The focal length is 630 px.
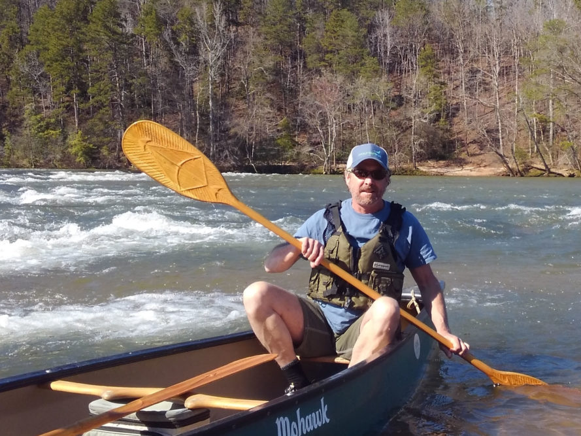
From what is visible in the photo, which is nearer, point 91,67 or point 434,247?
point 434,247

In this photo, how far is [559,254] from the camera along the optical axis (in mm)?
8242

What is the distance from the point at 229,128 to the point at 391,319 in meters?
33.5

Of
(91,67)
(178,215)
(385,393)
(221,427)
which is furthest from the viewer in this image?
(91,67)

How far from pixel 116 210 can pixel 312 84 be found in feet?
87.8

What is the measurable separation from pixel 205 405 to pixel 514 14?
4116 centimetres

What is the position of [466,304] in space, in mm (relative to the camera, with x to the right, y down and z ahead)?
(1558, 770, 5601)

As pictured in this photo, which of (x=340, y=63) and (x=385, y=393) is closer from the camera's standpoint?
(x=385, y=393)

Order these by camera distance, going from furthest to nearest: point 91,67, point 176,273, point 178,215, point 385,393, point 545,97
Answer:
point 91,67
point 545,97
point 178,215
point 176,273
point 385,393

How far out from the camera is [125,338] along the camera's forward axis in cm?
466

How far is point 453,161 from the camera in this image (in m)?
32.3

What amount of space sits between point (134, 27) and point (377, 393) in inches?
1695

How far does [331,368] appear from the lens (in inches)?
126

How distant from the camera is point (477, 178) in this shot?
27.2m

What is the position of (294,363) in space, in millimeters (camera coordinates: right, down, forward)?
(18, 671, 2922)

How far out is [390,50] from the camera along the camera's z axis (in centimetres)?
4349

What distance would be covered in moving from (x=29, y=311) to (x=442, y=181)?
2097cm

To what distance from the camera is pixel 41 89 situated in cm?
3746

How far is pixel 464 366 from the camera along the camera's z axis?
13.5ft

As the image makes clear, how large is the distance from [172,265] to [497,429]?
501cm

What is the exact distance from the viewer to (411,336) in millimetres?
3256

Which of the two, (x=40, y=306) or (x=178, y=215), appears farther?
(x=178, y=215)

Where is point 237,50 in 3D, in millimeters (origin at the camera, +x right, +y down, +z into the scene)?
(-3523, -11189, 42343)
